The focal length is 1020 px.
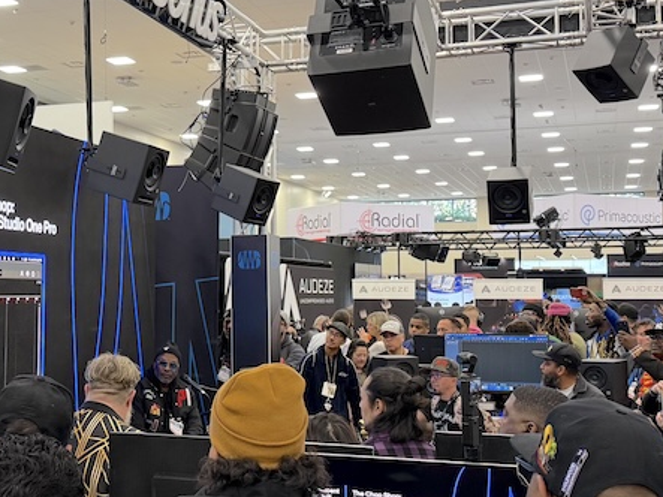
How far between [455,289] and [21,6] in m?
8.88

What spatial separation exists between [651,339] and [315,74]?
3316mm

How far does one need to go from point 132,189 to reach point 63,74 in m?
7.28

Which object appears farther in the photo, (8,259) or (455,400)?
(8,259)

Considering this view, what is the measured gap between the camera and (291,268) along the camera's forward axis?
41.3 feet

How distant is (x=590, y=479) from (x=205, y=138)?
7.10 m

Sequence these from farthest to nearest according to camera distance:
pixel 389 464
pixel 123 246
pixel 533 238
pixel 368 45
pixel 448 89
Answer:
pixel 533 238 → pixel 448 89 → pixel 123 246 → pixel 368 45 → pixel 389 464

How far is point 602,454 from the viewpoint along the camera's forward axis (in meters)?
1.44

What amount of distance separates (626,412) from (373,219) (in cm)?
1742

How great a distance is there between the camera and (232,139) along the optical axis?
27.5ft

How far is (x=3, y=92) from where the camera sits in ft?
17.7

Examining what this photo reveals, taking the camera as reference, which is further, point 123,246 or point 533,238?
point 533,238

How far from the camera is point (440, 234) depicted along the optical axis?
19.2 m

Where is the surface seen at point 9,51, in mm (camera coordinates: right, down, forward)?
(-3988, -2450, 12281)

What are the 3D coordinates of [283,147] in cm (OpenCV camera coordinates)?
(-97, -201, 2032)

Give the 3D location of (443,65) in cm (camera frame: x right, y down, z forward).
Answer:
(143, -238, 1351)

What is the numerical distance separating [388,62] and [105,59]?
8.86 m

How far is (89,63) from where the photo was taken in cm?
524

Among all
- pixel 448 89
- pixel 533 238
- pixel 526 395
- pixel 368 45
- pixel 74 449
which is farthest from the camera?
pixel 533 238

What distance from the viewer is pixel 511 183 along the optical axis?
10.0 m

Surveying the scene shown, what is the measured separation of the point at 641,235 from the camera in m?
18.4

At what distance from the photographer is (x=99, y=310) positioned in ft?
27.2
